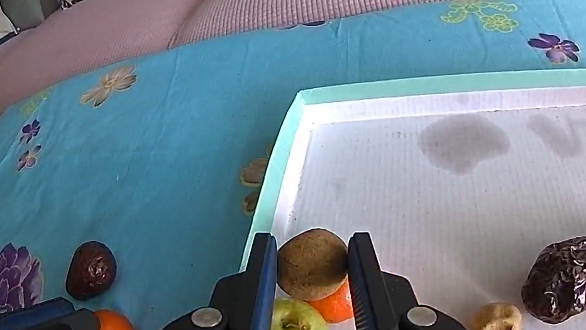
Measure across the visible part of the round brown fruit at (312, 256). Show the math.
Physical size ≈ 2.5 cm
Edge pixels: (312, 228), (312, 301)
Size in the image = 301 − 228 = 73 px
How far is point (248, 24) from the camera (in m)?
0.49
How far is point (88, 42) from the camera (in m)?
0.62
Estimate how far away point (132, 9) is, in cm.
66.6
